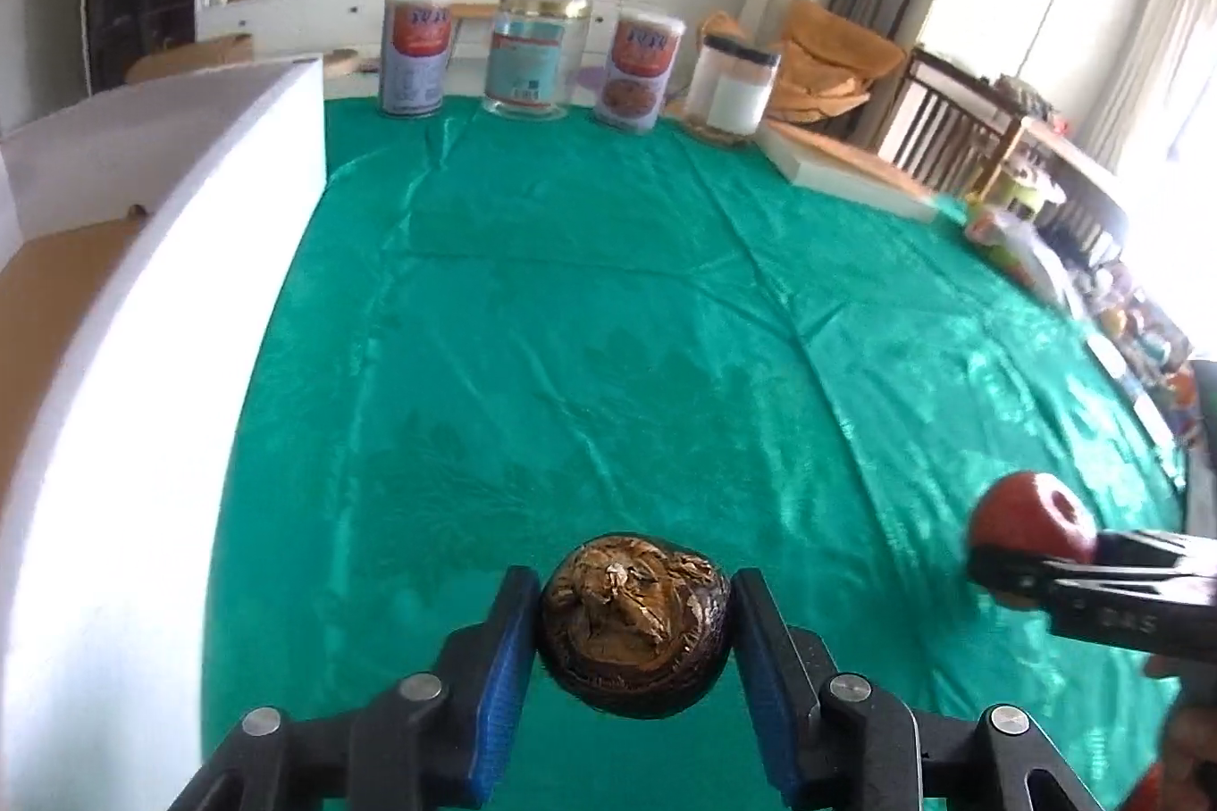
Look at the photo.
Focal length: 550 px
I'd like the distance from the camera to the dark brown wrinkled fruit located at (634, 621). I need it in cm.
9.7 cm
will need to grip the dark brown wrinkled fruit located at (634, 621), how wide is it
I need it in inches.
1.5 in
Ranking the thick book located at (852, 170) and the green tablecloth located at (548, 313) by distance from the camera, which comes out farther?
The thick book
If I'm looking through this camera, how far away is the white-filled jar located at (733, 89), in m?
0.467 m
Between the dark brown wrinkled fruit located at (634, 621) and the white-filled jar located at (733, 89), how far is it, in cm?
54.5 cm
